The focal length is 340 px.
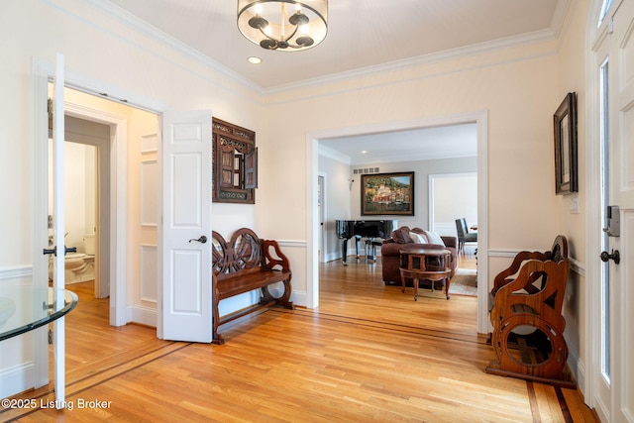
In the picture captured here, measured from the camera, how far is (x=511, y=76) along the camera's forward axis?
316 cm

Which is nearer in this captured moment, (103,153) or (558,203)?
(558,203)

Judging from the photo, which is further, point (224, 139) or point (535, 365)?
point (224, 139)

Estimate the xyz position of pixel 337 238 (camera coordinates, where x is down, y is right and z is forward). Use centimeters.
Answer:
(68, 52, 859)

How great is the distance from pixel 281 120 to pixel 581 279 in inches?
137

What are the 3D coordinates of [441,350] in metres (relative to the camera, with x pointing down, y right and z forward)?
(1.19, 1.07, 2.88)

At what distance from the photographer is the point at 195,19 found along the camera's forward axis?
9.34 ft

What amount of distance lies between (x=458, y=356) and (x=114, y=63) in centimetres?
368

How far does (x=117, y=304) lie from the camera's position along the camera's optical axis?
3.54m

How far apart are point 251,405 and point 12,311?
1.33 m

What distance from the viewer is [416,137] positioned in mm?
6961

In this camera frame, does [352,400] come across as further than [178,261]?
No

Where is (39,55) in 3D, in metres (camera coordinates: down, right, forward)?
(-1.05, -1.88, 2.27)

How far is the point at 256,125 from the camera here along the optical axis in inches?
171

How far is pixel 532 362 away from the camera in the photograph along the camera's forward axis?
263 centimetres

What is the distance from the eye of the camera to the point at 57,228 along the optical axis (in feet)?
6.72

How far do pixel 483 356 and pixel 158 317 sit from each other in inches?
115

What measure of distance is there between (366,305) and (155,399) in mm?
2694

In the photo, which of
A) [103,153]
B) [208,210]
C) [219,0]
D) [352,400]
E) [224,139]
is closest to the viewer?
[352,400]

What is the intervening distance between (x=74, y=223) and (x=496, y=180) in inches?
273

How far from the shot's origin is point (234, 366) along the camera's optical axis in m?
2.59

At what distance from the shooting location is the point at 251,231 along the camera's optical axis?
13.5 feet

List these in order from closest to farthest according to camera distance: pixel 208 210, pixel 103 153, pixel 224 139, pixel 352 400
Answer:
pixel 352 400
pixel 208 210
pixel 224 139
pixel 103 153
